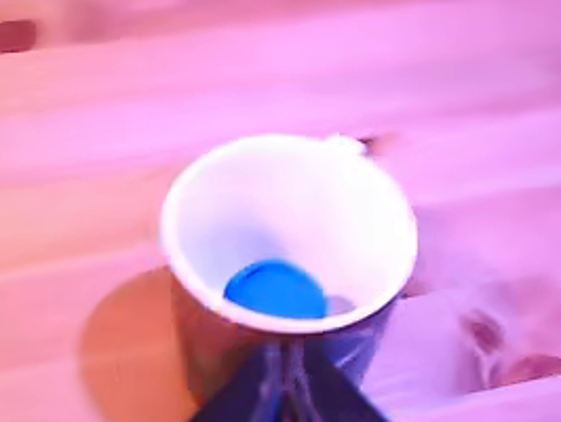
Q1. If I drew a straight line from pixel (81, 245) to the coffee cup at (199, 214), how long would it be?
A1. 8.3 centimetres

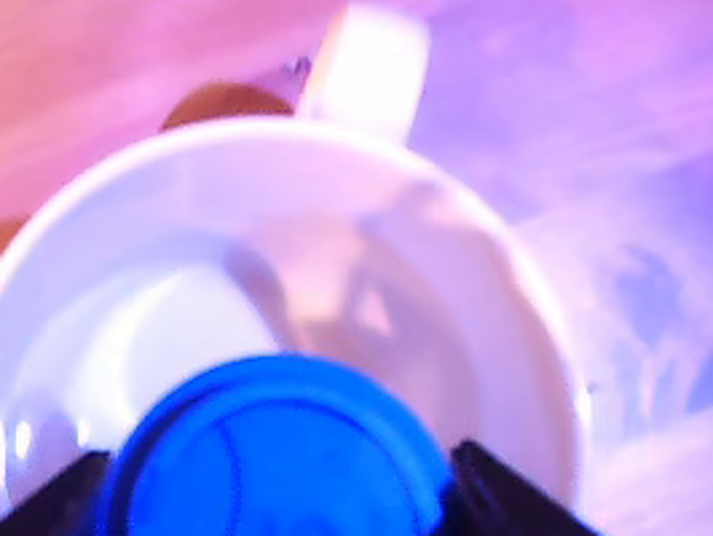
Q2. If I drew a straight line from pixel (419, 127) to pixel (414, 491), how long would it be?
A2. 13.7 centimetres

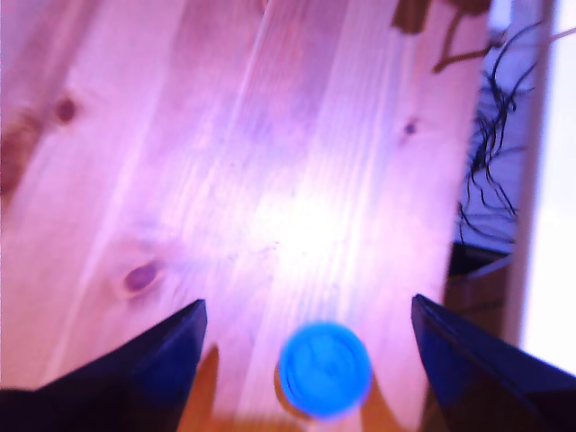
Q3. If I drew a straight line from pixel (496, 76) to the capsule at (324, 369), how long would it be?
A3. 119.4 centimetres

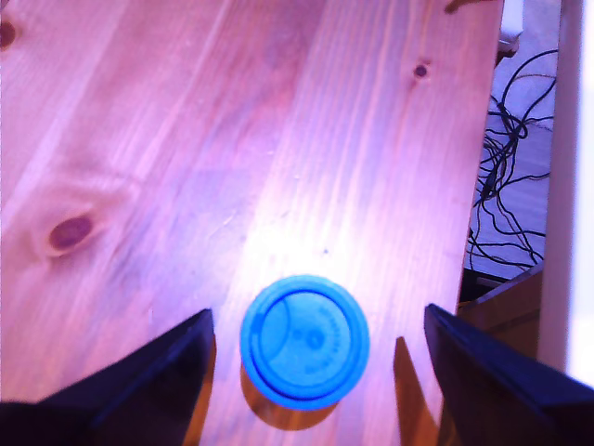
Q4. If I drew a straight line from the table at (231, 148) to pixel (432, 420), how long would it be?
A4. 12.9 centimetres

